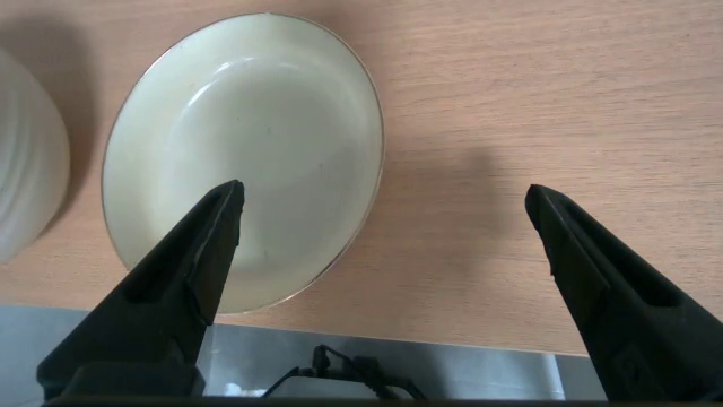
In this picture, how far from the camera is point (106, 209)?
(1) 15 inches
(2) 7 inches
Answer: 2
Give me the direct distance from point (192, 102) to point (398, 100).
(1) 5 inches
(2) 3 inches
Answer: 1
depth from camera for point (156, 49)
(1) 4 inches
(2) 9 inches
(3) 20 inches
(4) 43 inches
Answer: 2
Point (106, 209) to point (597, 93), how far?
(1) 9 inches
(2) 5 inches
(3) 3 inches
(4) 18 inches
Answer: 1
